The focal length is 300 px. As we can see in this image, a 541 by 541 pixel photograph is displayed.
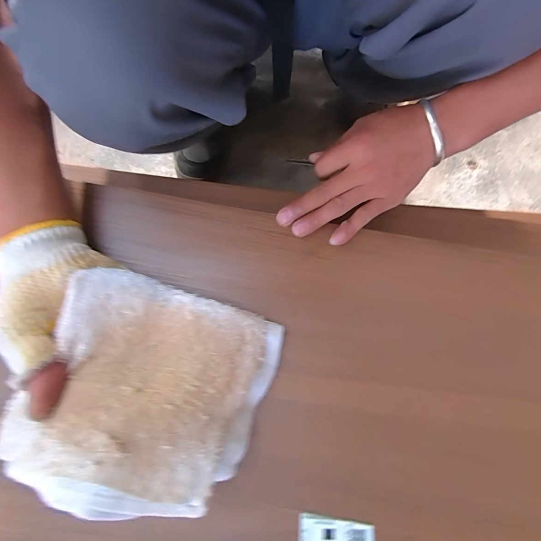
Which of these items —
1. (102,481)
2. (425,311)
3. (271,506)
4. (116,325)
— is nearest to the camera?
(102,481)

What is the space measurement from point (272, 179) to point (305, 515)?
49.3 cm

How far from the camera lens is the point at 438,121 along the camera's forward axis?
0.27m

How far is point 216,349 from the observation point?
234mm

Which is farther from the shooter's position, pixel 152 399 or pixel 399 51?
pixel 399 51

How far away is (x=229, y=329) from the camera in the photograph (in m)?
0.25

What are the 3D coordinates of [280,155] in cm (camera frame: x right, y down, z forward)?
(2.1, -23.6, 59.8)

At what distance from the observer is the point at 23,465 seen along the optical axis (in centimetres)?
18.6

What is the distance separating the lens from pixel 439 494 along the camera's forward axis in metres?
0.28

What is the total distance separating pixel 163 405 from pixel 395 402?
0.701 ft

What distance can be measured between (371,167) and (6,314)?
1.024 feet

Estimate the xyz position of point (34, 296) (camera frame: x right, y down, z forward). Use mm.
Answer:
(-168, 18, 211)

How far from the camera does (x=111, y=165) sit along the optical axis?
560 mm

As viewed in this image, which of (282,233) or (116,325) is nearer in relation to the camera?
(116,325)

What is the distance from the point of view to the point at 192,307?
249 mm

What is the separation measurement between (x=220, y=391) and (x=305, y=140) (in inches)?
21.02

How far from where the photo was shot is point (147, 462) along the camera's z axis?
19.2cm

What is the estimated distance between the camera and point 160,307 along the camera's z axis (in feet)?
0.80

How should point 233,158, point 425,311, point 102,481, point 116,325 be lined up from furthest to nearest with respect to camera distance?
point 233,158, point 425,311, point 116,325, point 102,481

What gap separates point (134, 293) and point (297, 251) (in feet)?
0.50

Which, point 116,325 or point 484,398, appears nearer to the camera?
point 116,325

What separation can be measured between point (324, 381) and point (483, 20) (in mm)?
301

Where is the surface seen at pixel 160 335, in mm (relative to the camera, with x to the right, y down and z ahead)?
(-85, 50, 234)
